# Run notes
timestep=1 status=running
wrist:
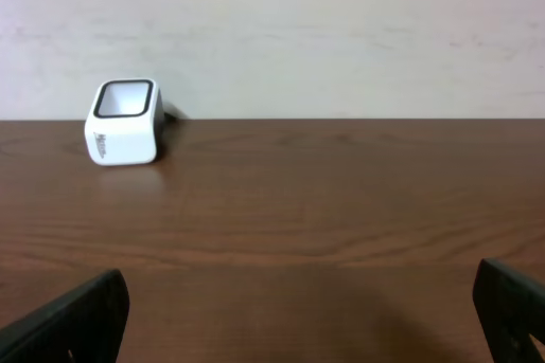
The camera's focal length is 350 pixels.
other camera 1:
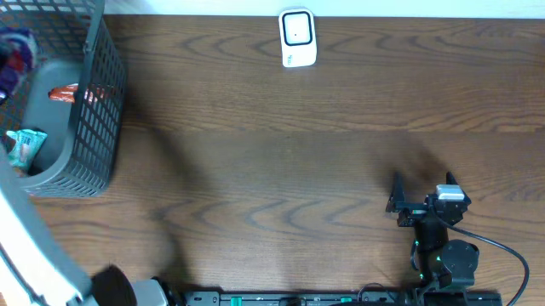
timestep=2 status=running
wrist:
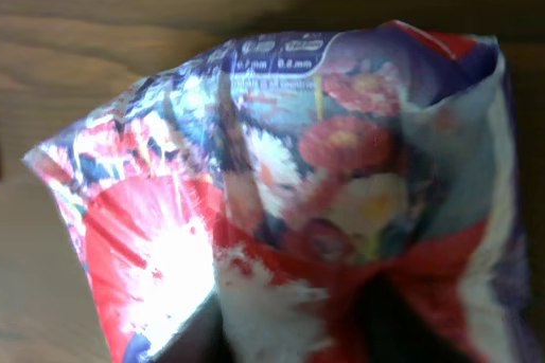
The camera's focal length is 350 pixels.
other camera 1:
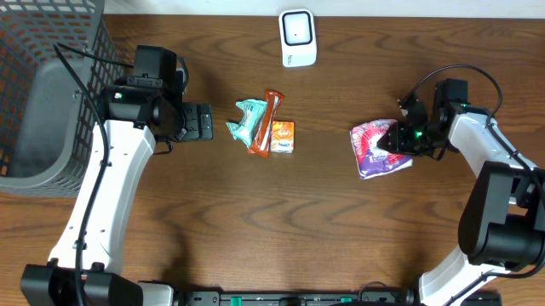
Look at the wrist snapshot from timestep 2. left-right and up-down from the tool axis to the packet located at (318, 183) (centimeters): 1 right, 4 up
